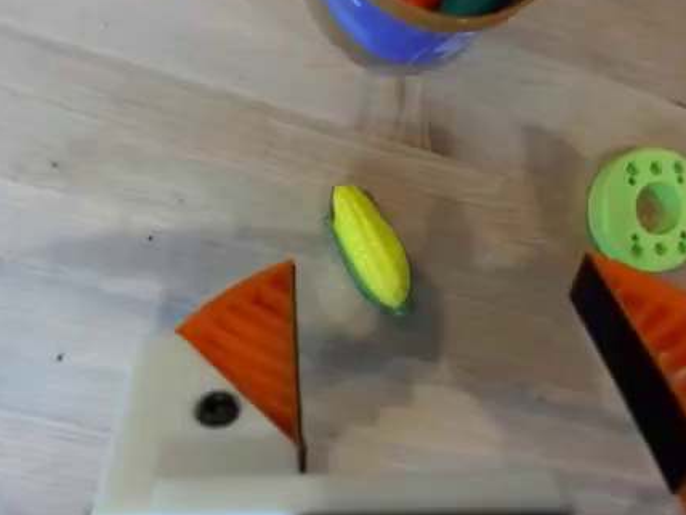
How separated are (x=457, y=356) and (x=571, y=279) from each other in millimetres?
107

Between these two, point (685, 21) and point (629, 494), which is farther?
point (685, 21)

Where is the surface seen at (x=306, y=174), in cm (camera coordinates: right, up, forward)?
(-2.5, 5.7, 40.0)

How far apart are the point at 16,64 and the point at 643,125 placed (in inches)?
17.94

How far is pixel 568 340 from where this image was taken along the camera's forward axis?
0.441 meters

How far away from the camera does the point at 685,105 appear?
1.610 ft

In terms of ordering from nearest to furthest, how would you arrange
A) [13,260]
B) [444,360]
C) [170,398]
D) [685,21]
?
[170,398]
[13,260]
[444,360]
[685,21]

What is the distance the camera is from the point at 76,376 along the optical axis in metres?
0.346

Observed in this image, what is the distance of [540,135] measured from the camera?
0.453m

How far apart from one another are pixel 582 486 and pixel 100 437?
339mm

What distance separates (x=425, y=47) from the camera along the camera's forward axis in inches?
14.98

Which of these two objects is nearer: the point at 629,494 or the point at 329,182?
the point at 329,182

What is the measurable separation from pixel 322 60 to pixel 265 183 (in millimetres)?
99

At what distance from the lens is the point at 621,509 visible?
0.441m

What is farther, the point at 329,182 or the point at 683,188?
the point at 683,188

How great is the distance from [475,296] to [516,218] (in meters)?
0.066

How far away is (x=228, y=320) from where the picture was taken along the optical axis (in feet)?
0.564

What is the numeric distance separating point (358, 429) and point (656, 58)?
0.374 metres

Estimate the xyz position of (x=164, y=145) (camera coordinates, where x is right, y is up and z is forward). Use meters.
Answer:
(-0.117, 0.073, 0.377)

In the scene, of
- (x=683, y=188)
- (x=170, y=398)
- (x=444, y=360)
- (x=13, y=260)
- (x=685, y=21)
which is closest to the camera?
(x=170, y=398)

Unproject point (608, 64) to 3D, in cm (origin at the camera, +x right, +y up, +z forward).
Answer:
(20.5, 14.9, 47.5)

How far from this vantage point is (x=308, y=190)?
39.9 cm

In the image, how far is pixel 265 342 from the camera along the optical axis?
167 mm
